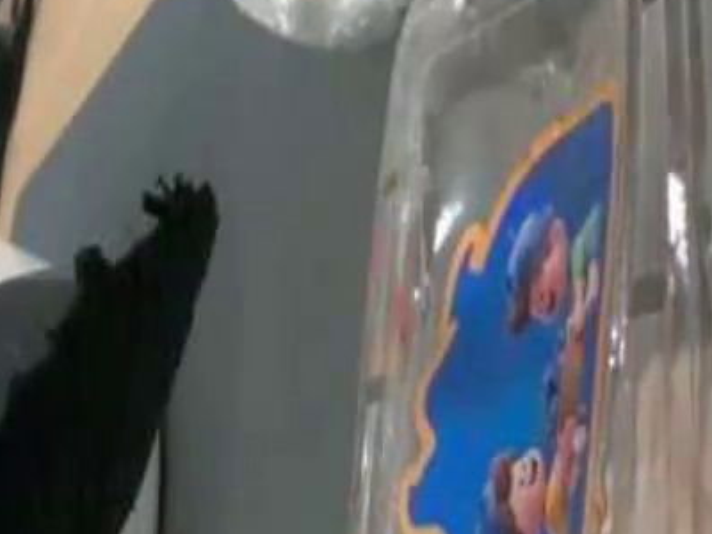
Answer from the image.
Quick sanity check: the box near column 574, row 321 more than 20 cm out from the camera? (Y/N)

N

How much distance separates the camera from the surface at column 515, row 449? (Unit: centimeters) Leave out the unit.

13.4

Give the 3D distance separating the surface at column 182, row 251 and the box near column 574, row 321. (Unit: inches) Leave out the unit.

2.3

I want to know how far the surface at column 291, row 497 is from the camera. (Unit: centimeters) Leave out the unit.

26.4

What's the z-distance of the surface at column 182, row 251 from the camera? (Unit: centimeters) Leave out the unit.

12.2

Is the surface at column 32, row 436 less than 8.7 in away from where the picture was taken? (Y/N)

Y

